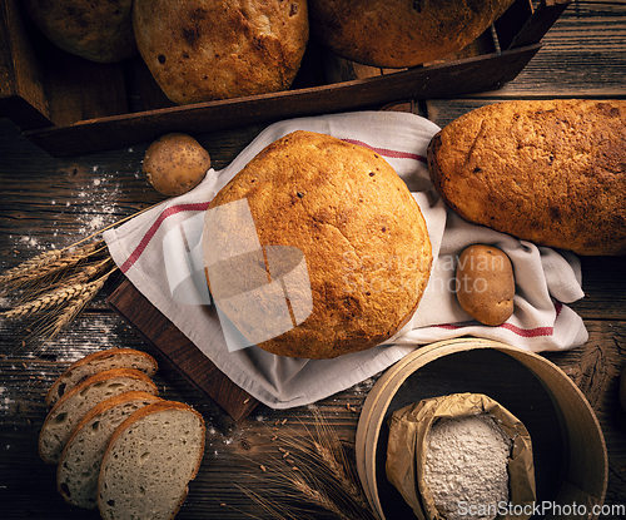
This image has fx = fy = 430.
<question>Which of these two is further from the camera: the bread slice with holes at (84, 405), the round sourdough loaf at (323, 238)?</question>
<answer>I'd go with the bread slice with holes.</answer>
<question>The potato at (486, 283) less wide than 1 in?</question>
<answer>no</answer>
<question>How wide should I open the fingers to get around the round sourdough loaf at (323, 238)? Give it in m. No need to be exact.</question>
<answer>Just about 0.21 m.</answer>
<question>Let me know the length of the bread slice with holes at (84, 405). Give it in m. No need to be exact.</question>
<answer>Roughly 0.14 m.</answer>
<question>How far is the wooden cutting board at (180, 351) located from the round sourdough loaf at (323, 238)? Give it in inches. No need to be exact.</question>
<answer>9 in or so.</answer>
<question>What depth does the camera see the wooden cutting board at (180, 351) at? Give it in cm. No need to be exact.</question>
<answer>The wooden cutting board at (180, 351) sits about 48 cm away.</answer>
